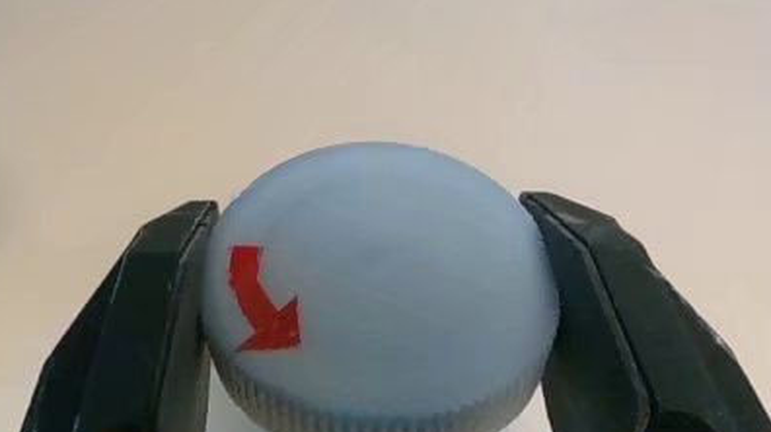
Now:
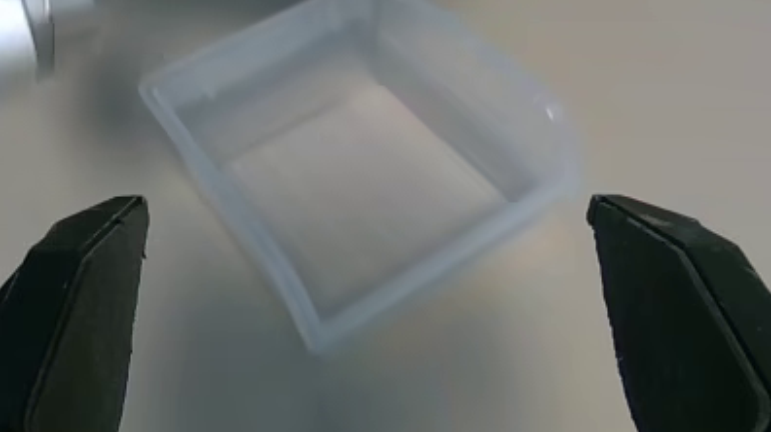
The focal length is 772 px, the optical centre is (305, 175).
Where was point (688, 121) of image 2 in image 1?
hidden
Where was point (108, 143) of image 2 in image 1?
hidden
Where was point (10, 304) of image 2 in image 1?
on the gripper
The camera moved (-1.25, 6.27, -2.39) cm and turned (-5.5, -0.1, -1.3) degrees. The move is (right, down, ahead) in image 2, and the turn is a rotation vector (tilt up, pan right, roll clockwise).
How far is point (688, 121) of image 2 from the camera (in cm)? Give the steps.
In image 1: hidden, so can't triangulate
Depth: about 27.3 cm
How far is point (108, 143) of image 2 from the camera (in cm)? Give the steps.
In image 1: hidden, so can't triangulate
Depth: about 30.0 cm
